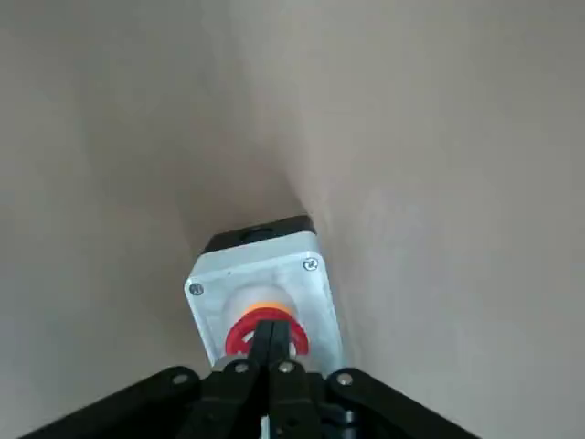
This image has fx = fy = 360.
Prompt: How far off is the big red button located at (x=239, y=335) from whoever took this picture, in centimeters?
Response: 16.1 centimeters

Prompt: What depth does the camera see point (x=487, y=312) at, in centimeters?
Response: 26.1 centimeters

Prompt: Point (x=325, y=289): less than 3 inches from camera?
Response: no

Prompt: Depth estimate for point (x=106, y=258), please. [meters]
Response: 0.239 meters

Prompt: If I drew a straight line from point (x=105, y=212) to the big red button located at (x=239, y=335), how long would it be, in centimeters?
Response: 13.3 centimeters

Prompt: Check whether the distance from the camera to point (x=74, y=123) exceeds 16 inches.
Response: no

